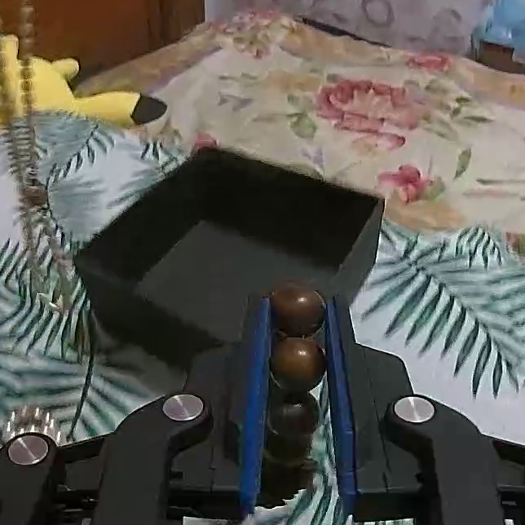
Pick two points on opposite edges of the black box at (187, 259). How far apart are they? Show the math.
Real span ≈ 16.5 cm
Edge pixels: (90, 300), (357, 190)
Span in pixels = sqrt((357 - 90)^2 + (300 - 190)^2) = 289 px
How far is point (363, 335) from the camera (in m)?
0.278
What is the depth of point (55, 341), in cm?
26.5
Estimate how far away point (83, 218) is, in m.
0.358
